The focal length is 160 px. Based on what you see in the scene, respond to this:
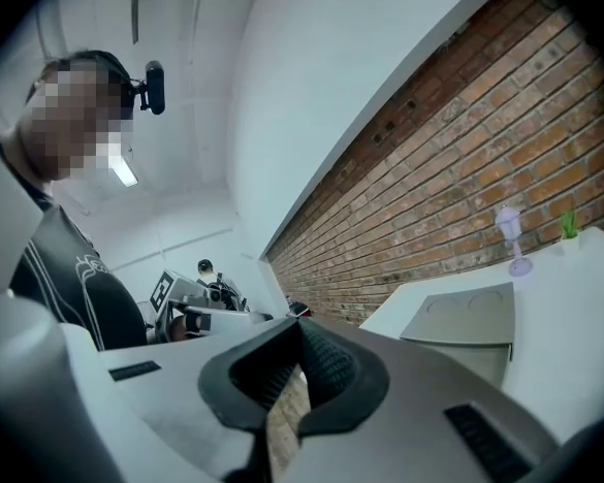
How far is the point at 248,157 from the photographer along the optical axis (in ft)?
4.476

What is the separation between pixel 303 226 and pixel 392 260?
740 mm

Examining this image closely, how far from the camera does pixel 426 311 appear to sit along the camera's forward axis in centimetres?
31.4

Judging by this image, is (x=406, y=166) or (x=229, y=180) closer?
(x=406, y=166)

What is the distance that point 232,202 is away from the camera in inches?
98.24

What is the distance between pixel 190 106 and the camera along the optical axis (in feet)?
3.865

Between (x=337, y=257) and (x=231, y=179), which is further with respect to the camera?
(x=231, y=179)

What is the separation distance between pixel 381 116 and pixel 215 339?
30.48 inches

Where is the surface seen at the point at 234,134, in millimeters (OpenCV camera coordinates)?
(-779, -1230, 1496)

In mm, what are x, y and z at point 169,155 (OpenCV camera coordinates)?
(-1812, -1163, 1574)

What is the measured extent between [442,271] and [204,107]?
8.131 ft

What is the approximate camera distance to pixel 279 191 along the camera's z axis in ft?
3.579

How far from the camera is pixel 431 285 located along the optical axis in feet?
1.618

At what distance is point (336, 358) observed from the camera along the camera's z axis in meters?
0.070

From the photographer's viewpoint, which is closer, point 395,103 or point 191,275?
point 395,103

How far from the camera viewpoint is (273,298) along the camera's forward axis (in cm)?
223.9

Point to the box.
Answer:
(467, 321)

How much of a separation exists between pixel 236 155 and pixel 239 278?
1.664 metres
